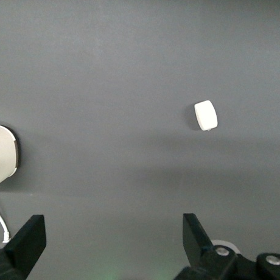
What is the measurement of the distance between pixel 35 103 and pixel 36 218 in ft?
1.48

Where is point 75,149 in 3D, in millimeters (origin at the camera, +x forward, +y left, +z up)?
(563, 157, -23)

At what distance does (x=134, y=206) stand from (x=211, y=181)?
20.1cm

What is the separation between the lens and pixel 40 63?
1.681ft

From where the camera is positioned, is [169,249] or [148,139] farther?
[169,249]

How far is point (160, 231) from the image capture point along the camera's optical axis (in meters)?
0.62

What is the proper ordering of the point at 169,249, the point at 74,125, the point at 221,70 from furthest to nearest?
the point at 169,249
the point at 74,125
the point at 221,70

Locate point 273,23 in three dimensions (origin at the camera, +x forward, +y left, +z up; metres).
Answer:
(0.487, -0.271, 0.235)

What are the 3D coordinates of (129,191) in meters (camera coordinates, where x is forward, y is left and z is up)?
(0.589, 0.027, -0.128)

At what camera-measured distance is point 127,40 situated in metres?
0.50

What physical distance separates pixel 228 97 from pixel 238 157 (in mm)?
144

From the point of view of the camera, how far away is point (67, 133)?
55.2 centimetres

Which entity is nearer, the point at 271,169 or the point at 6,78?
the point at 6,78

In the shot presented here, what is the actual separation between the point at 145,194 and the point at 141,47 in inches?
13.54

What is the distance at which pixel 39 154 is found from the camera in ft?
1.86

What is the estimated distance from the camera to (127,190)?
588 mm

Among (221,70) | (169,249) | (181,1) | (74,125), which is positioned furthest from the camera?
(169,249)

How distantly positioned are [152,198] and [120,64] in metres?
0.33

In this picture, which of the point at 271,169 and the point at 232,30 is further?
the point at 271,169

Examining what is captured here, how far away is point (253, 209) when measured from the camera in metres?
0.59

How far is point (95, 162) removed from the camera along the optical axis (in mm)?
570

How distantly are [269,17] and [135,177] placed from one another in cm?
44.6

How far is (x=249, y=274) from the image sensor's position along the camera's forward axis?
0.10 metres
